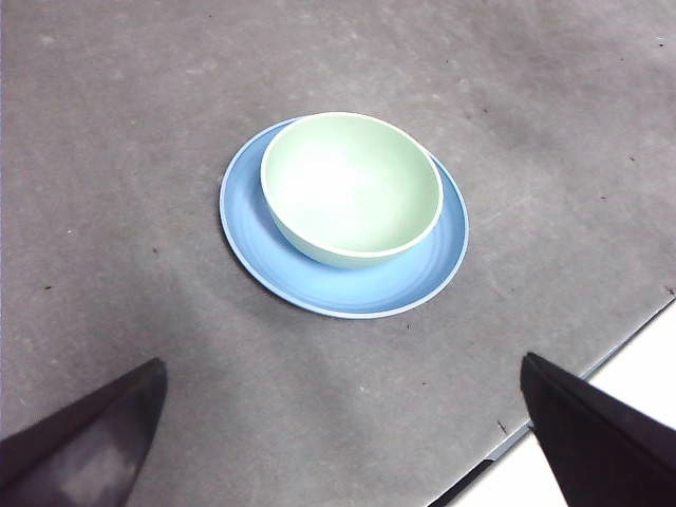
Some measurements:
- In the approach direction, what's the distance between the fingertips and the blue plate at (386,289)? Measure in inches.
- The approach-axis offset between the TCP and the blue plate is 9.2 in.
- Does the end effector need a leftward or rightward shift to align with the blue plate?
- The blue plate lies to the gripper's right.
- If we only count the gripper's forward direction, how far is the bowl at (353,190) from the fingertips? Measure in inches.
- The fingertips would draw level with the bowl after a forward move of 12.2 in.
